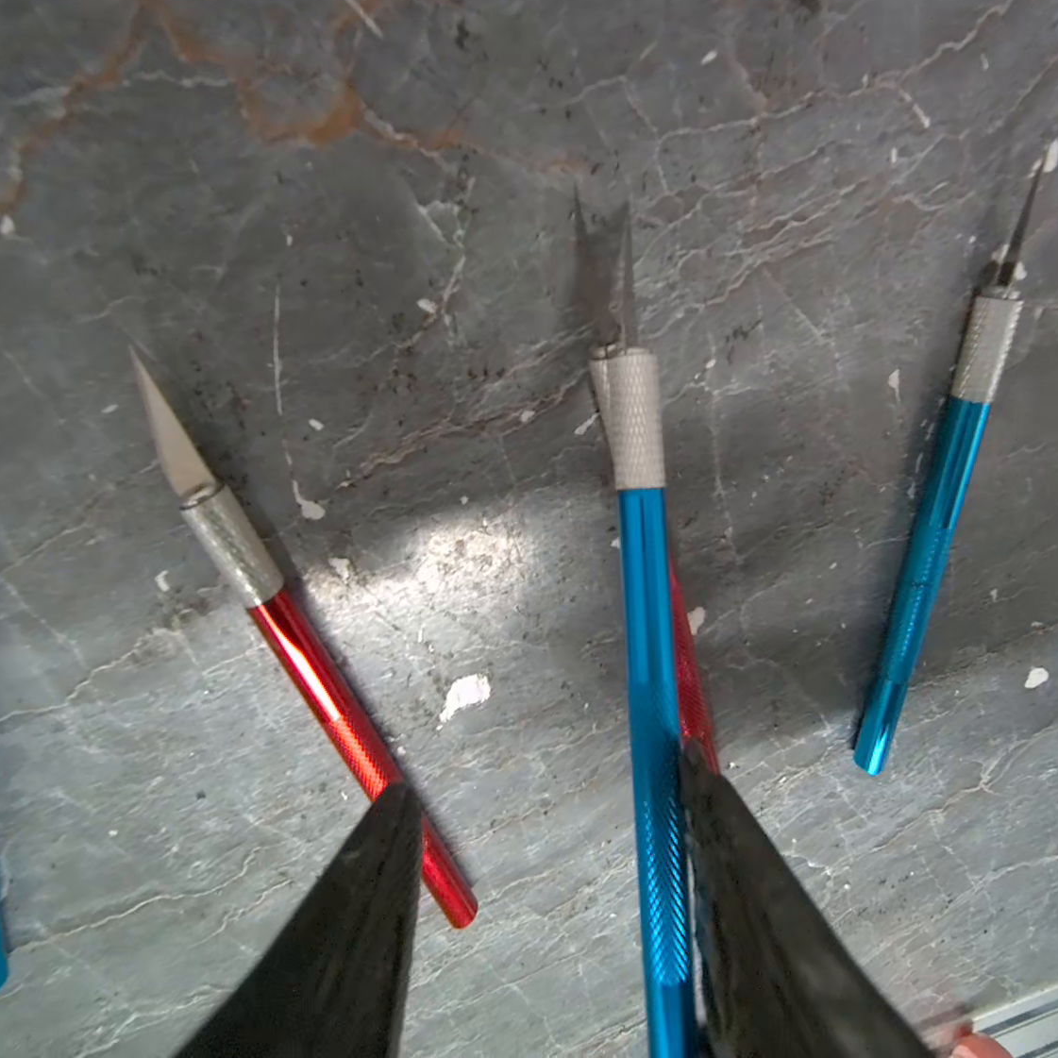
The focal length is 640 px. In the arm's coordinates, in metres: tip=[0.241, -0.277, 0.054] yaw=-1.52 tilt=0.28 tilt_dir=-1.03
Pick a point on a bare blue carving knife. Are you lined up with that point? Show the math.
Bare blue carving knife: at (645, 662)
Where the gripper would land: (507, 656)
Offset right in the image ≈ 0.017 m
Offset up in the image ≈ 0.017 m
Image right, in the arm's axes = (cos(yaw), sin(yaw)) = (cos(-1.52), sin(-1.52)) = (0.051, -0.999)
Image up, in the arm's axes = (-sin(yaw), cos(yaw)) = (0.999, 0.051)
Move = offset right × image right + offset up × image up = 0.017 × (0.051, -0.999) + 0.017 × (0.999, 0.051) = (0.018, -0.016) m
New position = tip + move = (0.241, -0.277) + (0.018, -0.016) = (0.259, -0.293) m
Distance to move = √(0.018² + (-0.016)²) = 0.024 m
Lined up (within 0.02 m)? 0.024 ≥ 0.02, so no
